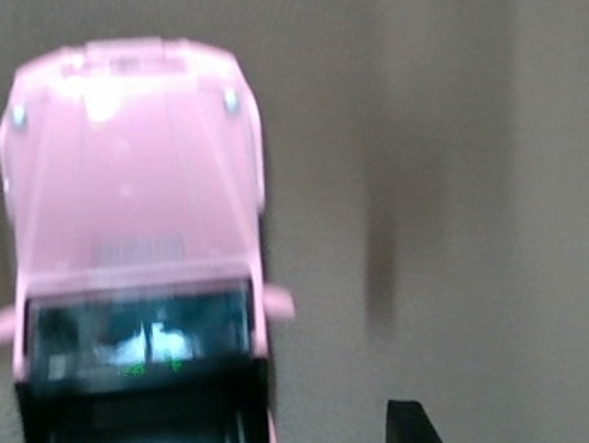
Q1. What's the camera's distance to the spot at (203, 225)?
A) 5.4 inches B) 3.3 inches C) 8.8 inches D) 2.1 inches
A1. A)

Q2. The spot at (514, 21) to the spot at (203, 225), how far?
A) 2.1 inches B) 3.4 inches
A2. B)

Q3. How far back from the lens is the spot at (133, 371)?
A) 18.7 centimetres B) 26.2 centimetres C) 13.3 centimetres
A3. C)

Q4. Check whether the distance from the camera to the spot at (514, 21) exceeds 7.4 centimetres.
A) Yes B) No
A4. A)

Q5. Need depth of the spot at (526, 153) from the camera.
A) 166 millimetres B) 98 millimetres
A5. A)

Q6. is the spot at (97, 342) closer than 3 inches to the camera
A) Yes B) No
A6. B)

